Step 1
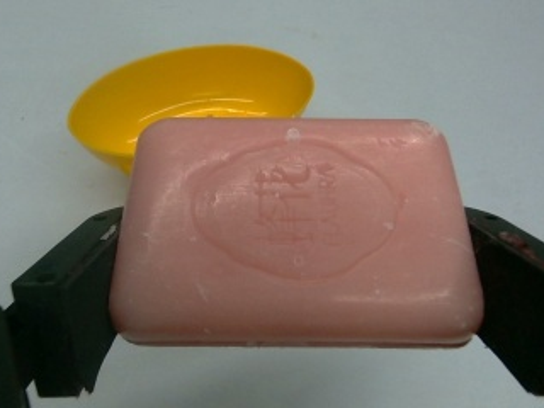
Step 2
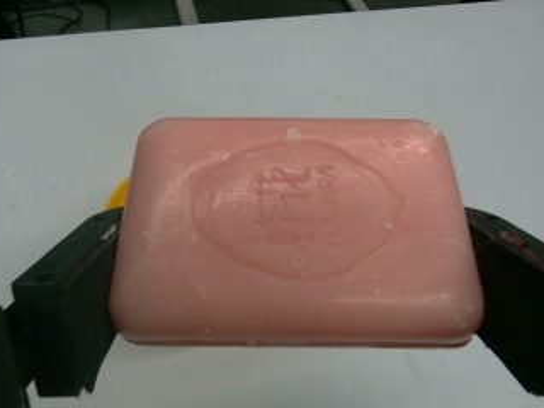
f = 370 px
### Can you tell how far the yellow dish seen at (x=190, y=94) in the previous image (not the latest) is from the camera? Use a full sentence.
The distance from the camera to the yellow dish seen at (x=190, y=94) in the previous image (not the latest) is 21.7 cm.

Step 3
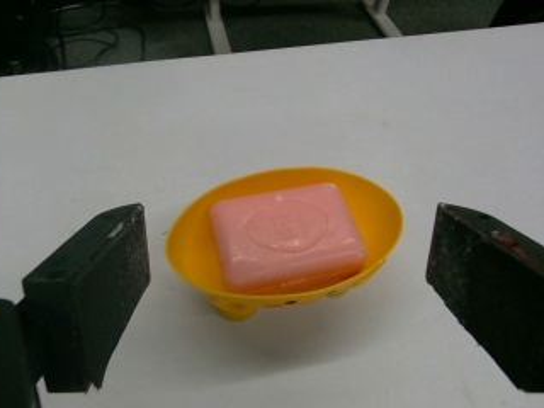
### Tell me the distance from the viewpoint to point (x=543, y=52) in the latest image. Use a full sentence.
The camera sees point (x=543, y=52) in the latest image at a depth of 42.0 cm.

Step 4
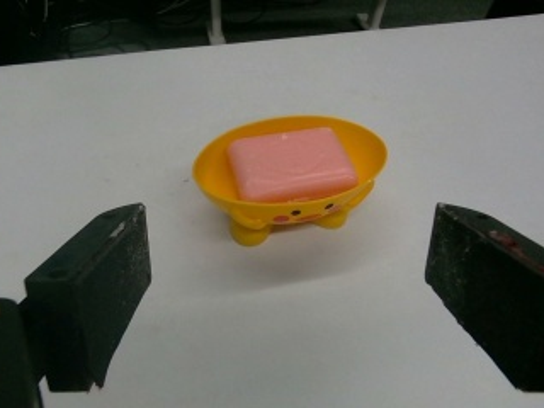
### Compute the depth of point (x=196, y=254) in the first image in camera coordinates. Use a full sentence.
Measured from the camera, point (x=196, y=254) in the first image is 7.2 cm away.

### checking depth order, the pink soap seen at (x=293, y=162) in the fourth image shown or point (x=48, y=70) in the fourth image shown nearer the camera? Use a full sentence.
Comparing the pink soap seen at (x=293, y=162) in the fourth image shown with point (x=48, y=70) in the fourth image shown, the nearer to the camera is the pink soap seen at (x=293, y=162) in the fourth image shown.

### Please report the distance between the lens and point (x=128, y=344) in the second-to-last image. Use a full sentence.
Point (x=128, y=344) in the second-to-last image lies at roughly 20.4 cm from the camera.

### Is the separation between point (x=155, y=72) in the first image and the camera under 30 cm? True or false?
True

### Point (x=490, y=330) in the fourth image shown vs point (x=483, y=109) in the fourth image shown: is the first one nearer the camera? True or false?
True

